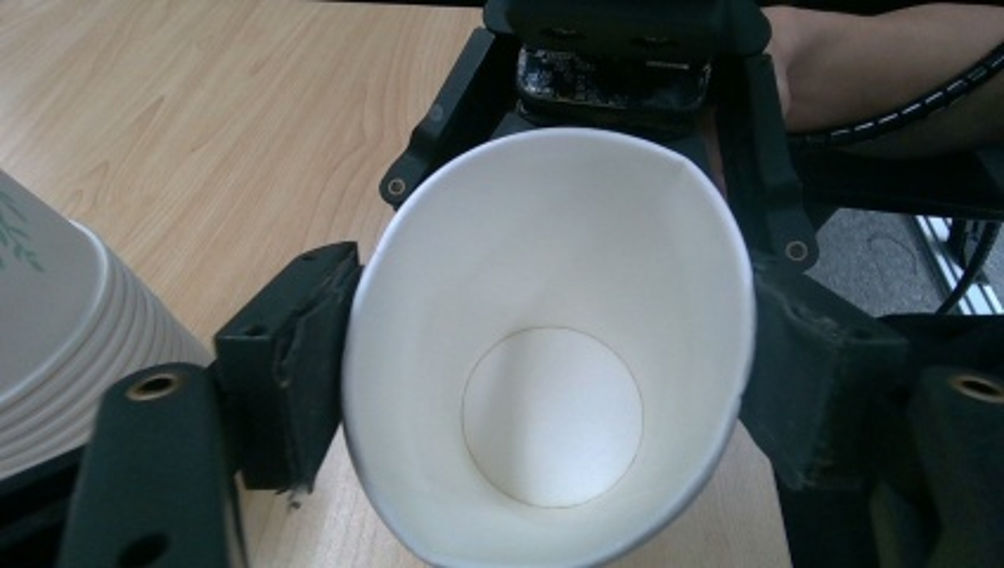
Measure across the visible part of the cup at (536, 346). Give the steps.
Physical size ≈ 6.7 cm
Edges: (349, 346), (751, 346)
Size in the image = 751 − 349 = 402 px
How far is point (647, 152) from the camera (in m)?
0.089
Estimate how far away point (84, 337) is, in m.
0.137
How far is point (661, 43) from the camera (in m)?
0.124
